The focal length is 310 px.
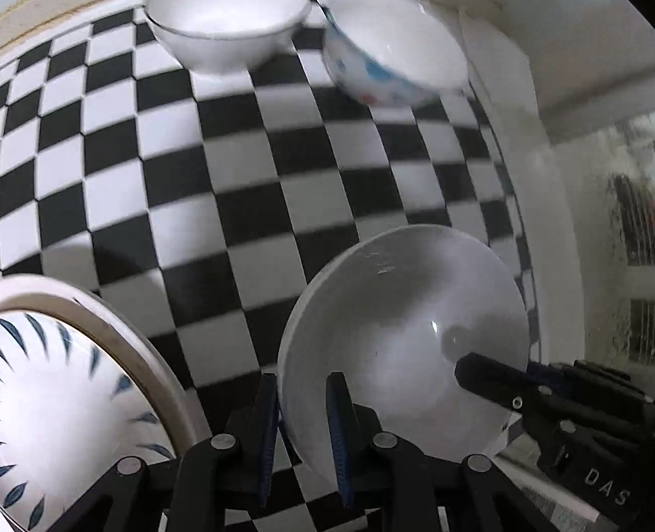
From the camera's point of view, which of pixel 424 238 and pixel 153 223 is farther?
pixel 153 223

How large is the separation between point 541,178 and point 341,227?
11.32 inches

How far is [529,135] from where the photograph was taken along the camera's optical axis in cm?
31.0

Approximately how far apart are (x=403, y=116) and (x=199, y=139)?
16.6 cm

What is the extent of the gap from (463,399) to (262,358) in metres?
0.12

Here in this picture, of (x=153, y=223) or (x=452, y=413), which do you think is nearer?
(x=452, y=413)

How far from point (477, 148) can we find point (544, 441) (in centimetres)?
27.2

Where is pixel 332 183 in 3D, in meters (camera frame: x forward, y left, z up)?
(0.212, -0.004, 0.058)

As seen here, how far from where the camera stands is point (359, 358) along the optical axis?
14.6cm

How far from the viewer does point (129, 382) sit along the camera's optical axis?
0.423ft

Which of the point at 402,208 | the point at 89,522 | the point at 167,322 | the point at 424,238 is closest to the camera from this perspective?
the point at 89,522

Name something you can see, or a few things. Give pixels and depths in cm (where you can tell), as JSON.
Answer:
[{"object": "blue-patterned bowl", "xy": [395, 58], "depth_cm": 16.7}, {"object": "dark-rimmed bowl", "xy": [228, 13]}, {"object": "blue-leaf plate", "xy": [45, 402], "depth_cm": 11.8}, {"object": "checkered counter", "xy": [278, 170], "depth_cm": 20.0}]

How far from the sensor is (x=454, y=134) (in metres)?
0.26

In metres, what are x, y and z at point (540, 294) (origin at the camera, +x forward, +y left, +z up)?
(0.284, -0.236, -0.024)

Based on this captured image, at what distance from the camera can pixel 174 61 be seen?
181 mm

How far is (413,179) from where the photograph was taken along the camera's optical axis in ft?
0.77

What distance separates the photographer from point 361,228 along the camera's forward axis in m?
0.22

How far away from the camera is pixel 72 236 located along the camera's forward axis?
151mm
